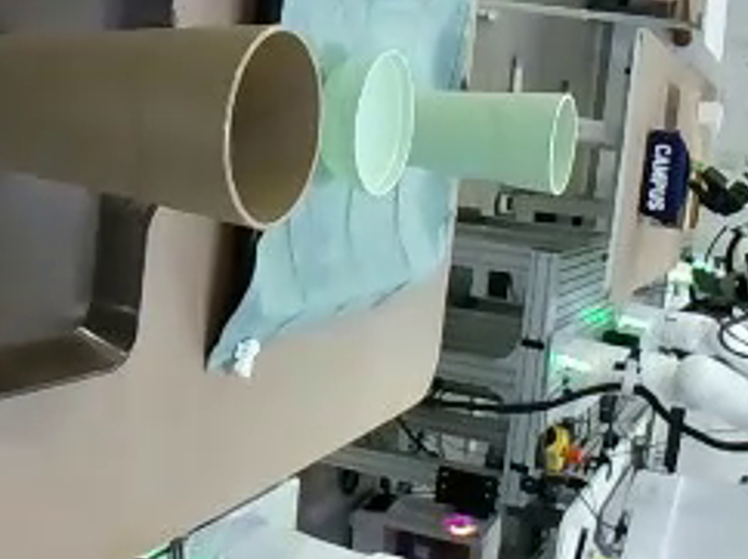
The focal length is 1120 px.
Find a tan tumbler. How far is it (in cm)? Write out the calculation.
Position in the image: (180, 118)
Edge pixels: (137, 32), (137, 199)
Span in pixels = 199 - 32 = 167 px
Actual span ≈ 7.1 cm
Distance from the camera = focal length * actual span / span in pixels = 1120 * 7.1 / 167 = 47.6 cm
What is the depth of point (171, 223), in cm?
71.1
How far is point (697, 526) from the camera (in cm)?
257.7
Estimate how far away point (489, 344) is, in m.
3.083
